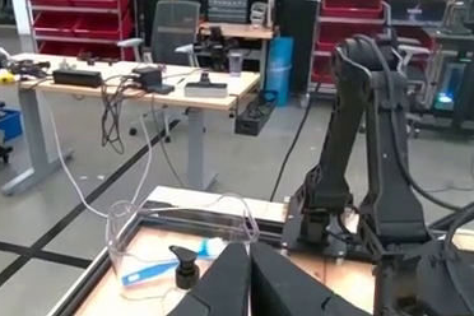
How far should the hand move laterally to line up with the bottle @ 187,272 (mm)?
left 41
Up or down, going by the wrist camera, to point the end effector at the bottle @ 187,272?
down
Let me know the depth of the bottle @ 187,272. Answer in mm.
505
